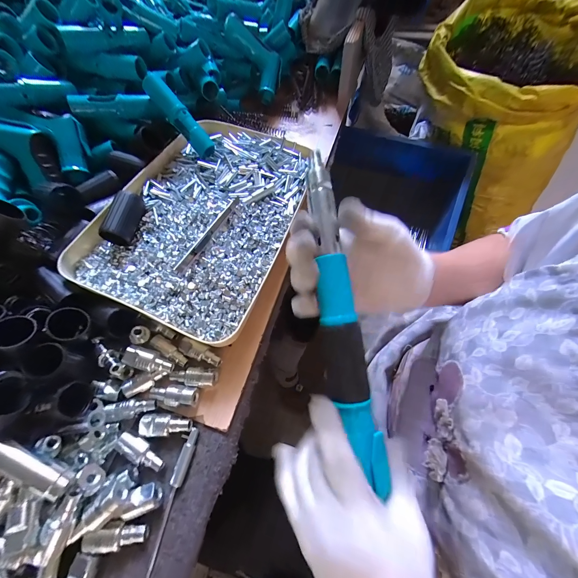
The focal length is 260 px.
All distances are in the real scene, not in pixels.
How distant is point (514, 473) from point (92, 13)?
0.728m

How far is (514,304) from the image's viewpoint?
0.219m

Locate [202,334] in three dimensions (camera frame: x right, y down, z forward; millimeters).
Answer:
(-92, 48, 275)

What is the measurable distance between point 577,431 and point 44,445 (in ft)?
1.341

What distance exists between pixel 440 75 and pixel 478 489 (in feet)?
2.459

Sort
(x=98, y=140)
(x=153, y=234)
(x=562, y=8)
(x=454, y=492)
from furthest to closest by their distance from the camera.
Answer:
1. (x=562, y=8)
2. (x=98, y=140)
3. (x=153, y=234)
4. (x=454, y=492)

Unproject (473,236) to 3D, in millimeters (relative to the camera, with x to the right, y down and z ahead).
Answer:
(609, -172, 863)

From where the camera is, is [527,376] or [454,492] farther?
[454,492]

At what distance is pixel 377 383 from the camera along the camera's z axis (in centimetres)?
37.9

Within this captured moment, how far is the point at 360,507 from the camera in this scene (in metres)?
0.169

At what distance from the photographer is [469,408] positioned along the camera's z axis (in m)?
0.212

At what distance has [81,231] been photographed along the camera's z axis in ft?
1.047

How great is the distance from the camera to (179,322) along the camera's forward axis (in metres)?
0.279

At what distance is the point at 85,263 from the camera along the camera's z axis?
315 mm

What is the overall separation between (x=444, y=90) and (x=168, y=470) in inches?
33.14

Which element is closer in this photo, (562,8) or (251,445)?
(562,8)

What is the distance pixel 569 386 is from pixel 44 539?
0.414m

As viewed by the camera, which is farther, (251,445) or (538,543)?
(251,445)

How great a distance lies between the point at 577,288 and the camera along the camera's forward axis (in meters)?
0.181

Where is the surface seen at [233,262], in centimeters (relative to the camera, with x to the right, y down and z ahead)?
(-6.6, -3.1, 30.8)

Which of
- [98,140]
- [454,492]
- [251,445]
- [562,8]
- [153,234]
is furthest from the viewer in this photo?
[251,445]

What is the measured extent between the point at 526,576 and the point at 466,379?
0.117 meters

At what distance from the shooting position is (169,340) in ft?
1.016
